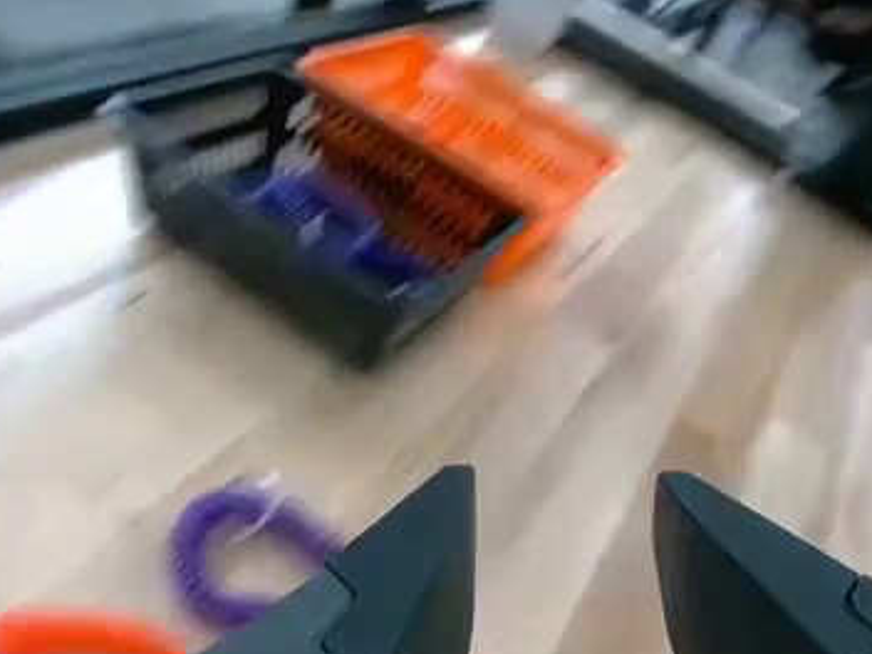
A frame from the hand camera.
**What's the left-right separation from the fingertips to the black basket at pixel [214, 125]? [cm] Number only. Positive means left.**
+15.0

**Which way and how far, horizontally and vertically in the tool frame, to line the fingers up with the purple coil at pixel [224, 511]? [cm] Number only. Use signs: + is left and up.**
(+10.5, -7.8)

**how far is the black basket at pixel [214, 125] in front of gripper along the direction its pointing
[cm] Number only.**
29.4

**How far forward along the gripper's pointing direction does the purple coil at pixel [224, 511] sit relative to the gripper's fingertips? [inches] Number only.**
5.4

